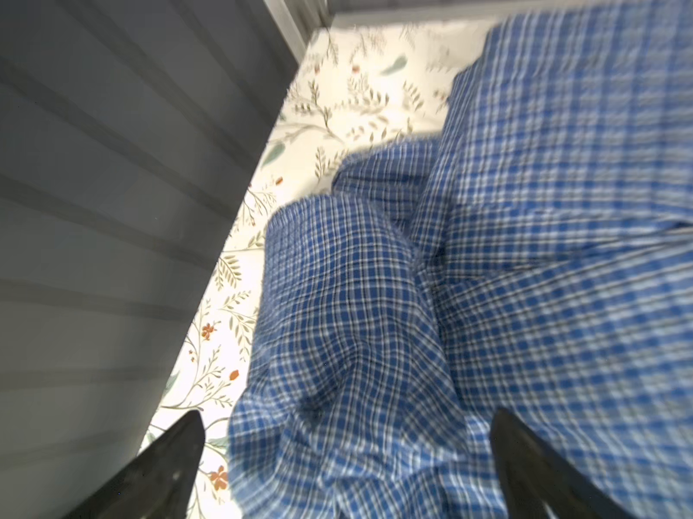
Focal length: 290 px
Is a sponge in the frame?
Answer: nope
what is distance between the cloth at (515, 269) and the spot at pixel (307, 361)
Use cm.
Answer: 9.8
